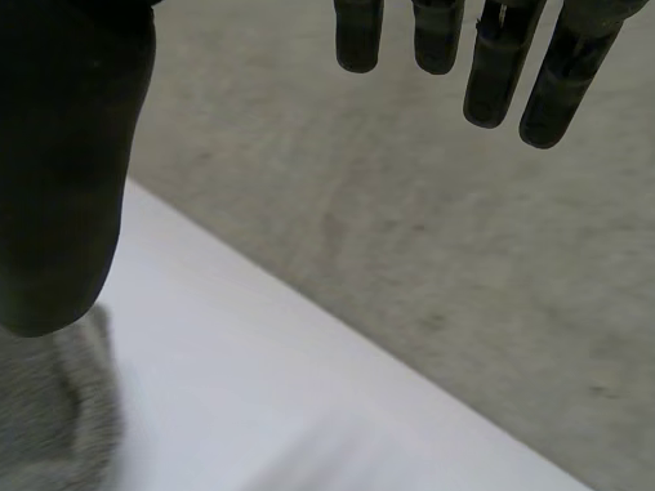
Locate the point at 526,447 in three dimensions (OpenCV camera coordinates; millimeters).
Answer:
(246, 250, 616)

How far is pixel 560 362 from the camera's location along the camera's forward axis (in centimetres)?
60.0

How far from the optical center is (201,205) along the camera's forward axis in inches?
31.24

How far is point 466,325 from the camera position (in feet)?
2.108

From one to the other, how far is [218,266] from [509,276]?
37.4 centimetres

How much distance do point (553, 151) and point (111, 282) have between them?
1.683 feet

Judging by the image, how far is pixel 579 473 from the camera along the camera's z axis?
23.61 inches

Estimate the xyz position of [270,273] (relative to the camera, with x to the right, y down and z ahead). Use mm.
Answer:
(-84, 42, 751)

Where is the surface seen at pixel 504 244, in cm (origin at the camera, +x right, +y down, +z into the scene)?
(21.6, -0.2, 61.6)

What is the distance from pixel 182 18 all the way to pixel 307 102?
25.8 cm

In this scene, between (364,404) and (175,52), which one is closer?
(364,404)

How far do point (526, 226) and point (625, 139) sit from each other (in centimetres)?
14.1

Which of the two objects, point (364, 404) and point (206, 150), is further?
point (206, 150)

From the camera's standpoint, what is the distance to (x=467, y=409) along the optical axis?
637 millimetres

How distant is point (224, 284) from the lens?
64.2 cm

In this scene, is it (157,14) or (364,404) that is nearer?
(364,404)

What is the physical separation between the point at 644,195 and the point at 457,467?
35.9cm

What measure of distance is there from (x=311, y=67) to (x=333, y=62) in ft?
0.108

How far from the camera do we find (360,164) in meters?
0.684

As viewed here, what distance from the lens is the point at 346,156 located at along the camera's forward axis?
2.269 feet

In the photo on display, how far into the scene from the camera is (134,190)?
0.789m
